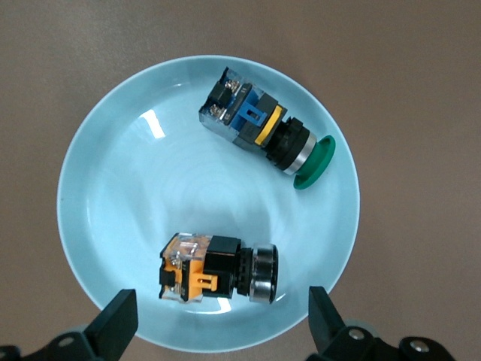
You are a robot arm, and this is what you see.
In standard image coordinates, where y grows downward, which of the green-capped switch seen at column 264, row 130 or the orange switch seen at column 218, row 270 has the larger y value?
the orange switch
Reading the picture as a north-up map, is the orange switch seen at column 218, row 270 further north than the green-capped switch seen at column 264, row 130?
no
